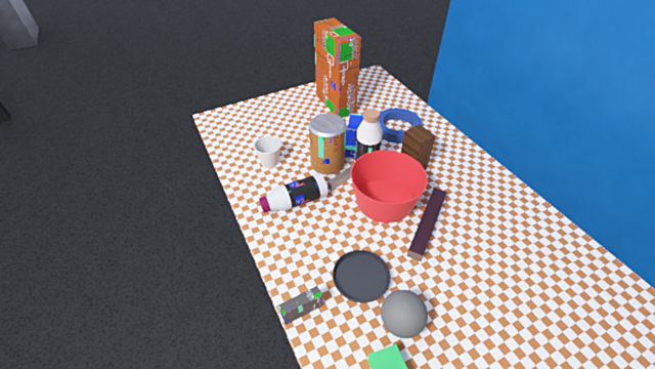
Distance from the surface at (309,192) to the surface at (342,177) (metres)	0.086 m
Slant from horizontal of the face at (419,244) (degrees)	0°
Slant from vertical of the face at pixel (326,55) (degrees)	0°
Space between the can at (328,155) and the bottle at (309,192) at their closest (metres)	0.028 m
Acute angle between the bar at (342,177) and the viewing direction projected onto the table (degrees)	47°
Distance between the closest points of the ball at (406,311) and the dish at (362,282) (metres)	0.016 m
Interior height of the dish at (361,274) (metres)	0.011 m
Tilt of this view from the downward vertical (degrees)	44°
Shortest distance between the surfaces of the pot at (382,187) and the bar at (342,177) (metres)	0.029 m
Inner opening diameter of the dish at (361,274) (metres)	0.091 m
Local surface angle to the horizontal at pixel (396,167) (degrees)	79°
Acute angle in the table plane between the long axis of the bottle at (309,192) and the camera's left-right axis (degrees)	25°
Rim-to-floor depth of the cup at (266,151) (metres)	0.042 m
